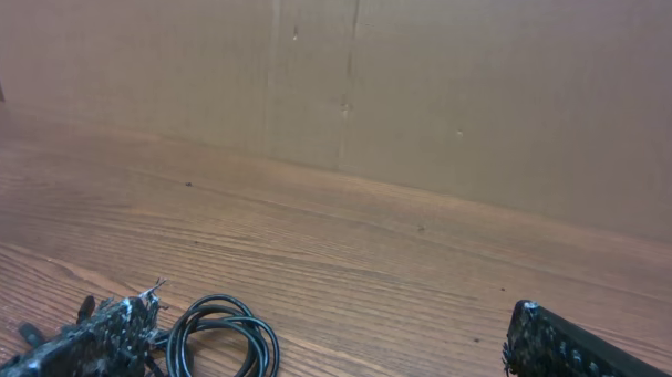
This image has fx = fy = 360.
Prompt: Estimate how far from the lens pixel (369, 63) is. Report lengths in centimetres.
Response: It's 57.9 cm away.

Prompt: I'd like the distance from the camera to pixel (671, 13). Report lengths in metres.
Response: I'd say 0.453 m.

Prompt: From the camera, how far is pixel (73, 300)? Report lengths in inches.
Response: About 12.9 in from the camera.

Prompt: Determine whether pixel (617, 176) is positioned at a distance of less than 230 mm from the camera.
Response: no

